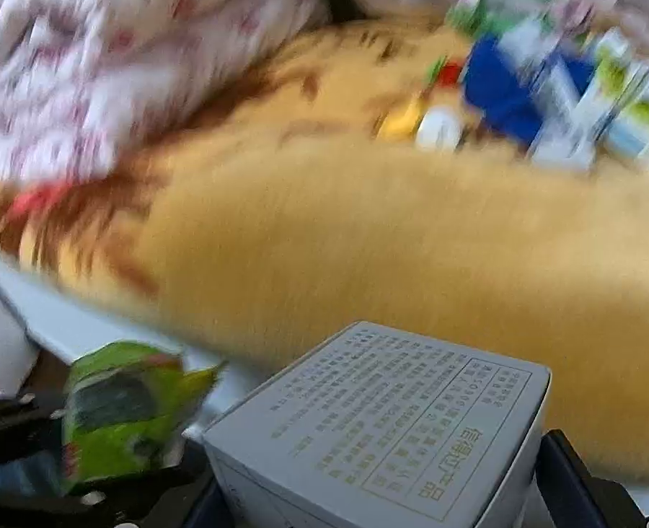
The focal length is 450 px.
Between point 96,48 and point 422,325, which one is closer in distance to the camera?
point 422,325

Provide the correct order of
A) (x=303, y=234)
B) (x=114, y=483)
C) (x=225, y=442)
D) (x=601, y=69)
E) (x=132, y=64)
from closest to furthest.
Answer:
(x=225, y=442) → (x=114, y=483) → (x=303, y=234) → (x=601, y=69) → (x=132, y=64)

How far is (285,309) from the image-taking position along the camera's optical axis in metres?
0.221

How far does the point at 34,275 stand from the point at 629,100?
1.765 feet

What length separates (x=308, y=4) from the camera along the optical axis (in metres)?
0.658

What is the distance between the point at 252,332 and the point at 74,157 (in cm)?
34.4

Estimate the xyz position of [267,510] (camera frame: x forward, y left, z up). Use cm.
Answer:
(8.3, 1.3, -5.1)

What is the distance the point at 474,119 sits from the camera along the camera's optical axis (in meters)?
0.352

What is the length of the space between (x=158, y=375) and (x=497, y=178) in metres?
0.215

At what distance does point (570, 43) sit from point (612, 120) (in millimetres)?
162

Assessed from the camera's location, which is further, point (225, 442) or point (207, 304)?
point (207, 304)

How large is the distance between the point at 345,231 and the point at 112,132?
315mm

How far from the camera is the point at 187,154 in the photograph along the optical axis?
39.4cm

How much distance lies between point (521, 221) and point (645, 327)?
85mm

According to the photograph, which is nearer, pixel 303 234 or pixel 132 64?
pixel 303 234

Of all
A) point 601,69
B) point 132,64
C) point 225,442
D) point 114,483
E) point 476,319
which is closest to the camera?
point 225,442

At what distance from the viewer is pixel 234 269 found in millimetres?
242

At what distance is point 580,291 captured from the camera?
0.549 feet

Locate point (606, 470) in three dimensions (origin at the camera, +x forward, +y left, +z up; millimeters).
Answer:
(149, -122, -88)

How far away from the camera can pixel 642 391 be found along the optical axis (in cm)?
13.5

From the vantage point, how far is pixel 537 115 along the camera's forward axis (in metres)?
0.290

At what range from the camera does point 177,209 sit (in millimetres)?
294

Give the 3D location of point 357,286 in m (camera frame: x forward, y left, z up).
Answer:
(0.208, -0.015, -0.010)
